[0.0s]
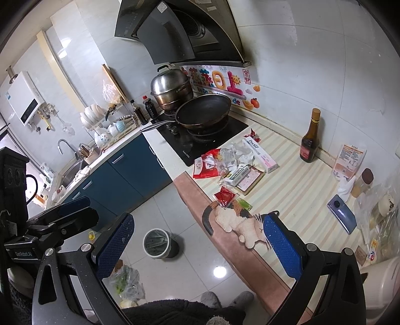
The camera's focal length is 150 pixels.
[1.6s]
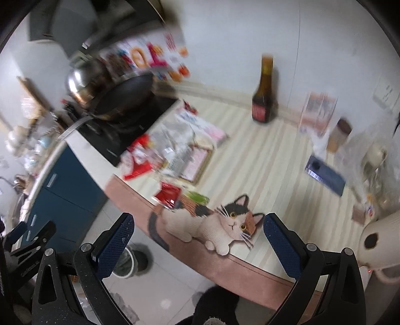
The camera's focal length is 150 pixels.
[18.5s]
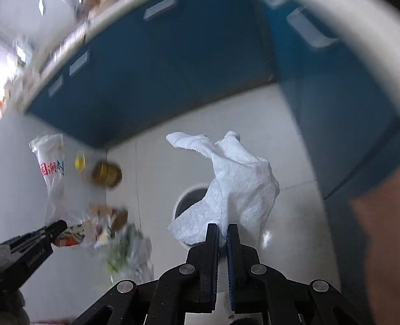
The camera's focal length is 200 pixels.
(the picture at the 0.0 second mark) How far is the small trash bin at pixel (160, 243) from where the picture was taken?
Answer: 122.1 cm.
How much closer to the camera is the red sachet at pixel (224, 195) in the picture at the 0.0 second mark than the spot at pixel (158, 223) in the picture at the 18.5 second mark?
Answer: 45.9 cm.
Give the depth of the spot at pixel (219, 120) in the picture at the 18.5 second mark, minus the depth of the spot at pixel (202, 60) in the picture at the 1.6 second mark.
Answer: 61.8 cm.
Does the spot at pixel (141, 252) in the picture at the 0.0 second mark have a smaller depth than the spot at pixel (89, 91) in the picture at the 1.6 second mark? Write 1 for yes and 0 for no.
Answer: 0
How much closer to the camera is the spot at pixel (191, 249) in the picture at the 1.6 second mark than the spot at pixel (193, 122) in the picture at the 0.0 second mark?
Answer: 48.4 cm.
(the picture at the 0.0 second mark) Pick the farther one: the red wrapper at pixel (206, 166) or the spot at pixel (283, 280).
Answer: The red wrapper at pixel (206, 166).
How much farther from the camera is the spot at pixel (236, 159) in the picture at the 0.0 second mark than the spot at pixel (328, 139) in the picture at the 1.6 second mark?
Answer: 28.3 cm.
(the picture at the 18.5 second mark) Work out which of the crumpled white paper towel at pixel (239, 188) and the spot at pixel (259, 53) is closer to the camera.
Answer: The crumpled white paper towel at pixel (239, 188).
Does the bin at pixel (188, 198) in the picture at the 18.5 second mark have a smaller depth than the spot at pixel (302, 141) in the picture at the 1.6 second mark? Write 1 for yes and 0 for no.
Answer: 0
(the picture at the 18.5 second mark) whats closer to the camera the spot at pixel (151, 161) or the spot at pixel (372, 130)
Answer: The spot at pixel (372, 130).
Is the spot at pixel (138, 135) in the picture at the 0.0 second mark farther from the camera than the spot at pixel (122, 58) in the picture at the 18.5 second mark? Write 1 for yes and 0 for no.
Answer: 1
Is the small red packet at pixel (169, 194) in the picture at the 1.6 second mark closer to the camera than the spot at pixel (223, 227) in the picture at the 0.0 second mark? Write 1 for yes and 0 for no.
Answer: 1
